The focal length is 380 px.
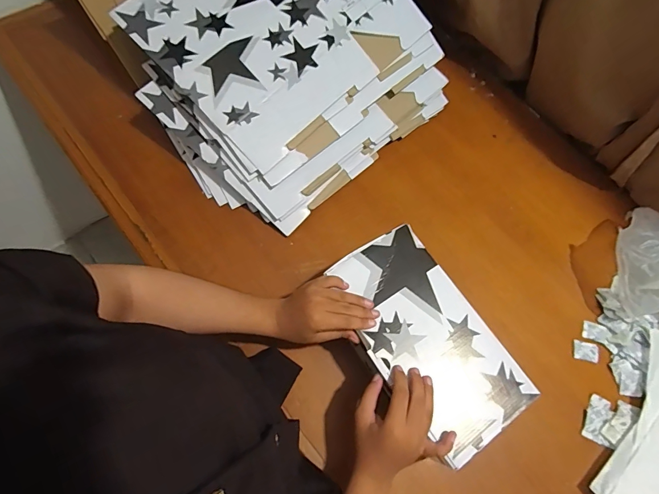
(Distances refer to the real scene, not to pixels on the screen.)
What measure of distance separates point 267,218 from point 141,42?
0.310 m

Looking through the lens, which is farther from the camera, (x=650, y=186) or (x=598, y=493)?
(x=650, y=186)

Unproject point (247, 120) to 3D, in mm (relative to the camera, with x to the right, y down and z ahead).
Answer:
(-126, -195, 584)

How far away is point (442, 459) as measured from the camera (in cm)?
42.8

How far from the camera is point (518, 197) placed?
2.290ft

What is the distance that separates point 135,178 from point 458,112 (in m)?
0.611

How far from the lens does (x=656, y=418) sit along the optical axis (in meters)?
0.530

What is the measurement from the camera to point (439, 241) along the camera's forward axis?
26.08 inches

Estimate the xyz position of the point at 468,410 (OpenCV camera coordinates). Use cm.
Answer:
(16.8, 19.8, 44.8)

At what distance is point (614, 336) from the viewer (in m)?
0.585

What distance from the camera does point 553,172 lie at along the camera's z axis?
2.369 feet

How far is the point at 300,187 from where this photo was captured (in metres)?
0.616

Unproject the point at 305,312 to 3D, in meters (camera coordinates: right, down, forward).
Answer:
(-0.029, 0.081, 0.463)

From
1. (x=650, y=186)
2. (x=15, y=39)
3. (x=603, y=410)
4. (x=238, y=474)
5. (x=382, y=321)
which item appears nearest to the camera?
(x=238, y=474)

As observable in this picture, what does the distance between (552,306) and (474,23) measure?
0.547 m

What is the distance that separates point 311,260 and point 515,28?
56.4 cm

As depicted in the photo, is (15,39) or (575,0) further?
(15,39)

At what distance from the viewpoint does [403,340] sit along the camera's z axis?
1.578 feet

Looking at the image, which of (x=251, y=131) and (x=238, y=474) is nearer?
(x=238, y=474)

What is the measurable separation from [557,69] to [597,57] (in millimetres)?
73

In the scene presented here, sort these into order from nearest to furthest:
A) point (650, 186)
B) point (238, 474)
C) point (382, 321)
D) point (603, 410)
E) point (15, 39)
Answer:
point (238, 474)
point (382, 321)
point (603, 410)
point (650, 186)
point (15, 39)

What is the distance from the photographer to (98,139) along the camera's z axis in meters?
0.671

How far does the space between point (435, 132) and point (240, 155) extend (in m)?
0.377
